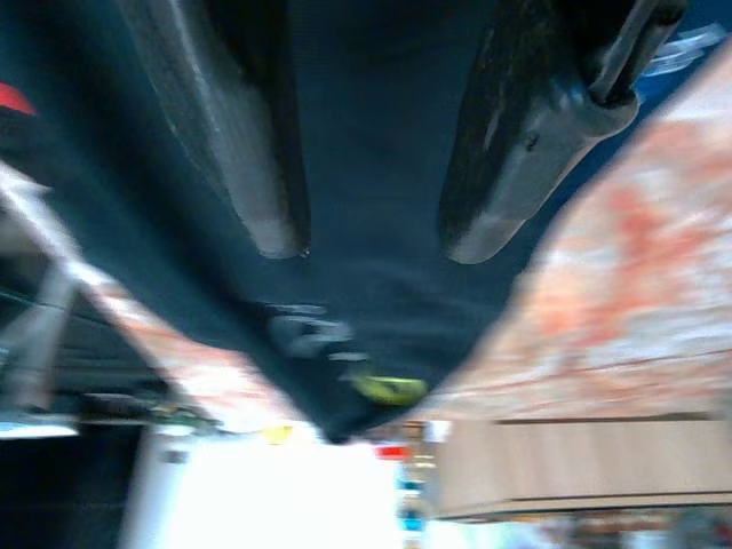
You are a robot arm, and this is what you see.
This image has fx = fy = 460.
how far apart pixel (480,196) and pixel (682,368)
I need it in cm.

98.2 centimeters

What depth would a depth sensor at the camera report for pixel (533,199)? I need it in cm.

6.9 centimeters

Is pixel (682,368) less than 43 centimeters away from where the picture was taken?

No

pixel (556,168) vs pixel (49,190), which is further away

Pixel (49,190)

